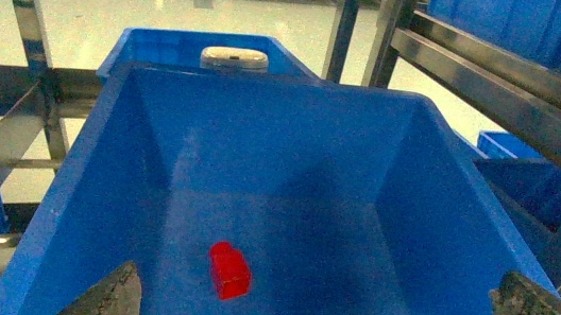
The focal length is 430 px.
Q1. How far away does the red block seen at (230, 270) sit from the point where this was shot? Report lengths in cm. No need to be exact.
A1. 45 centimeters

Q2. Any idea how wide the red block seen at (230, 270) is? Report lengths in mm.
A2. 41 millimeters

